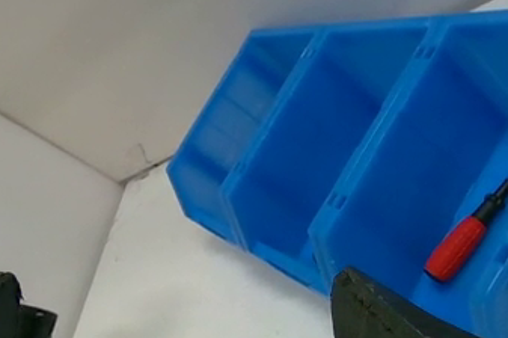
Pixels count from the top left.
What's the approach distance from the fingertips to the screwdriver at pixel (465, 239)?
roughly 185 mm
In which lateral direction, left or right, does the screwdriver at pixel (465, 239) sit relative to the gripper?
right
